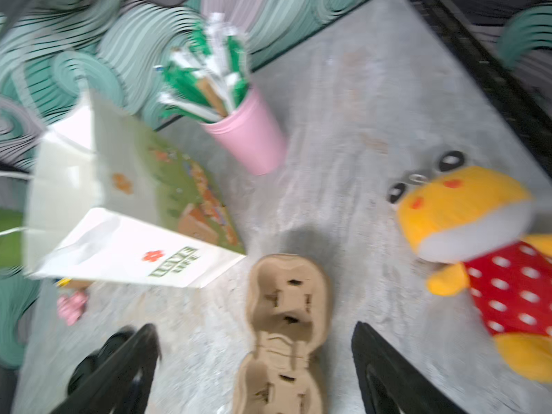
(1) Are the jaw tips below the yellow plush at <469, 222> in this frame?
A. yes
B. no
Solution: A.
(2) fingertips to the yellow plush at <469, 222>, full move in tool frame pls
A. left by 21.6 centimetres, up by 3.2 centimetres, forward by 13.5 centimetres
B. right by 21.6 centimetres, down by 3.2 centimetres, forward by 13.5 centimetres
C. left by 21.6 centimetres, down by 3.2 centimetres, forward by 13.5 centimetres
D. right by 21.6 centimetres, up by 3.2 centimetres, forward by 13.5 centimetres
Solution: B.
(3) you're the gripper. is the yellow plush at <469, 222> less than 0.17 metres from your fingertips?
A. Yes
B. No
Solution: B.
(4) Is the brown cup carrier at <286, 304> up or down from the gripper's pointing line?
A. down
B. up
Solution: A.
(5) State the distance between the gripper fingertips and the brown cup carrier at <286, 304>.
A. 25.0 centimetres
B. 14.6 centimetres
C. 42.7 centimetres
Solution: A.
